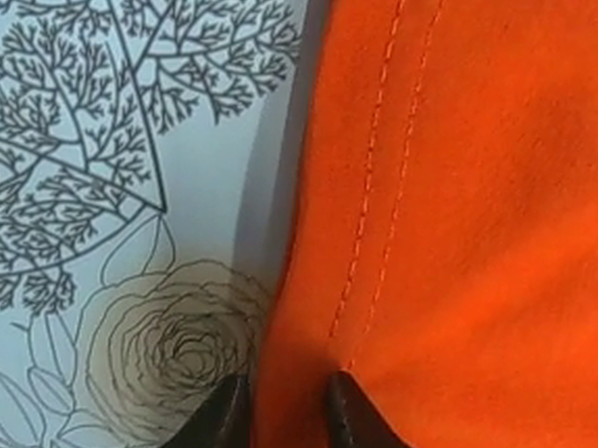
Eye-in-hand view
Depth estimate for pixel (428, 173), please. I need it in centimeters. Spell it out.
Fourteen centimetres.

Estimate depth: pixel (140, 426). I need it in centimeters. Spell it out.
Fifteen centimetres.

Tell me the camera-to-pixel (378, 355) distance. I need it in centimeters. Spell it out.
Fifteen centimetres.

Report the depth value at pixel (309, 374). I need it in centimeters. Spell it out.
Fifteen centimetres.

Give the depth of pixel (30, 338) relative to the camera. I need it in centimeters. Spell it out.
Fourteen centimetres.

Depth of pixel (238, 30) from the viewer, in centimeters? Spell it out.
Fourteen centimetres.

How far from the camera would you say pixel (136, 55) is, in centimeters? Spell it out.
Fourteen centimetres.

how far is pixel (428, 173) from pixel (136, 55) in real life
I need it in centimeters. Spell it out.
Five centimetres.

